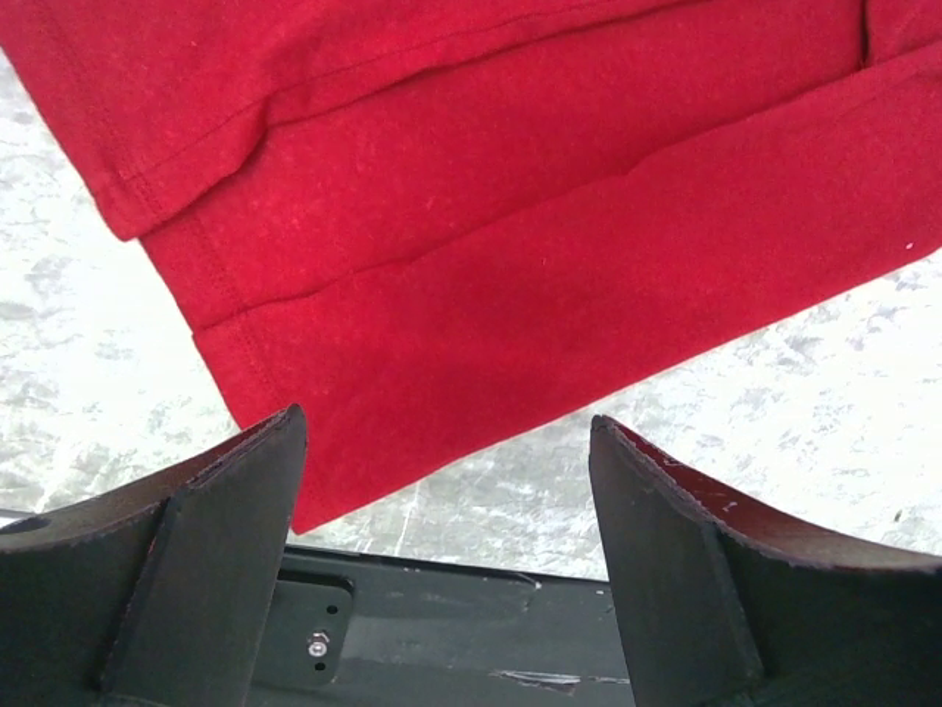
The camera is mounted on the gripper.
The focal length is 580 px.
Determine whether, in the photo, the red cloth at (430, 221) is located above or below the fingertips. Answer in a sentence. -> In the photo, the red cloth at (430, 221) is above the fingertips.
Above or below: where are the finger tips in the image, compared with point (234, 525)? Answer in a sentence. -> The finger tips appear above point (234, 525) in the image.
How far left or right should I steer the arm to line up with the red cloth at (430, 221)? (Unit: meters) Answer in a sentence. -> The off-center distance of the red cloth at (430, 221) from the gripper centerline is 0.014 m left.
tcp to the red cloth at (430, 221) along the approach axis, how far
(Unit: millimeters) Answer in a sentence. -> The red cloth at (430, 221) lies ahead of the gripper tips, along the gripper axis, by 143 mm.
